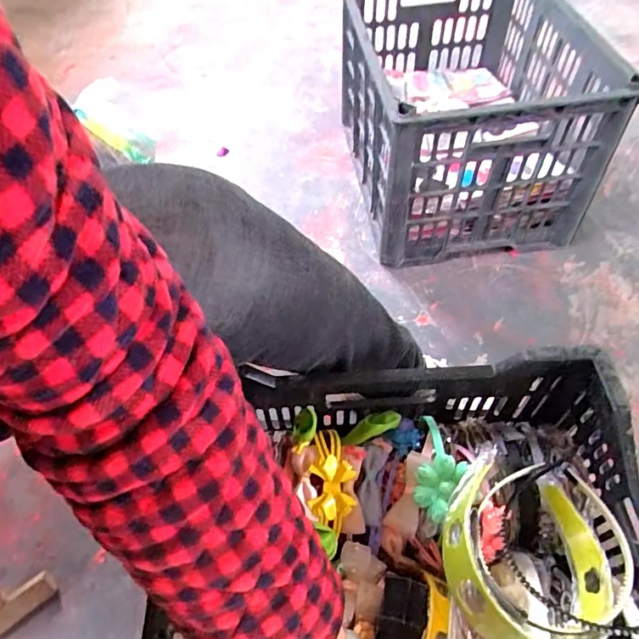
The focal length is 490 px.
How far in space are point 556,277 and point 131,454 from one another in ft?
2.51

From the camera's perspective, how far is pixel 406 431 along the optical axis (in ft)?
1.66

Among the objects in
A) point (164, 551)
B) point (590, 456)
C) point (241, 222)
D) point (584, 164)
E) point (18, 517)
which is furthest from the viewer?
point (584, 164)

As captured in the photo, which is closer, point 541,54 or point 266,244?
point 266,244

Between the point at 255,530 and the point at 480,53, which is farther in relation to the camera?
the point at 480,53

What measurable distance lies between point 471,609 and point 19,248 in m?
0.37

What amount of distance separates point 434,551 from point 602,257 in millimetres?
620

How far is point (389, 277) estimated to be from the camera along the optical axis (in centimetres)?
84.0

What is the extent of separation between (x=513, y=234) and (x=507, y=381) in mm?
454

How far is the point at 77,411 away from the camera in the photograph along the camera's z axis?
0.669 ft

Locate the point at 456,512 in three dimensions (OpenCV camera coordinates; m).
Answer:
(0.111, 0.158, 0.390)

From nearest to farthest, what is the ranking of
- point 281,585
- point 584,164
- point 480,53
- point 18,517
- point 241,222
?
point 281,585 < point 241,222 < point 18,517 < point 584,164 < point 480,53

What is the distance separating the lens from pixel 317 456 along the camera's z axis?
455 mm

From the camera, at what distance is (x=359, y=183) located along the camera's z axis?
0.99m

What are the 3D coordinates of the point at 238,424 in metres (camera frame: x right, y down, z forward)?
(-0.043, 0.056, 0.255)

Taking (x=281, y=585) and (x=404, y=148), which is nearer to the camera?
(x=281, y=585)

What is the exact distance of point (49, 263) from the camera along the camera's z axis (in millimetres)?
172

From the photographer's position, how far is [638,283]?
0.80 meters

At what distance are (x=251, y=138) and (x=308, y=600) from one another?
3.504ft

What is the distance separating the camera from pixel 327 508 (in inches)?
16.87

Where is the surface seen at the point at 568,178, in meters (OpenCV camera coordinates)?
(0.374, -0.210, 0.757)

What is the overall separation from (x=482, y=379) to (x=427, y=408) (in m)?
0.07

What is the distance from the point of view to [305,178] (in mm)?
1011
